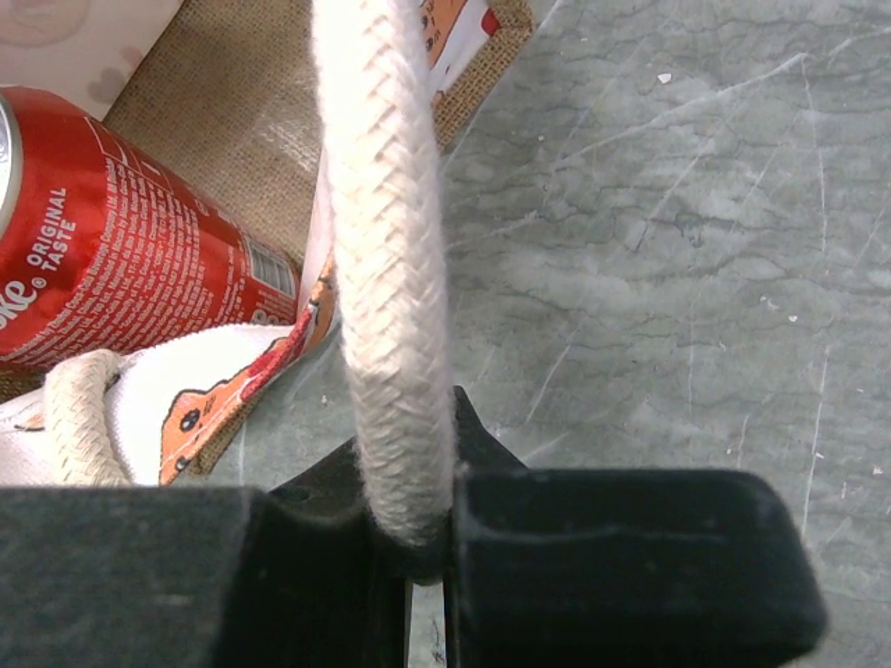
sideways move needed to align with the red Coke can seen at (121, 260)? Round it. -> 3 inches left
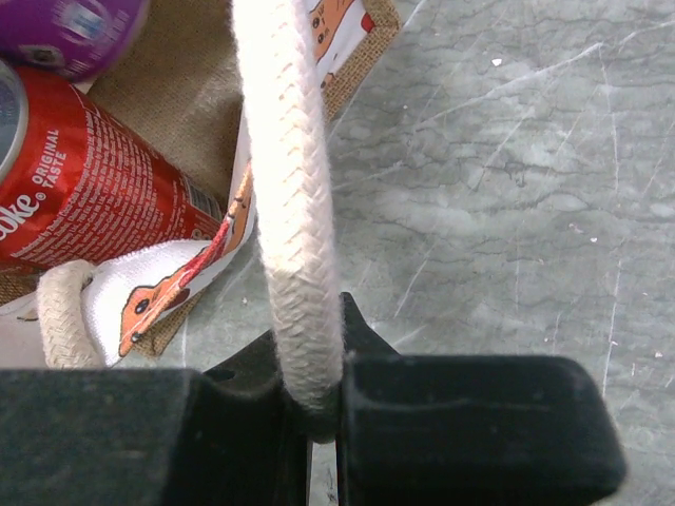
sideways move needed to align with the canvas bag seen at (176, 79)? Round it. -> 4 inches left
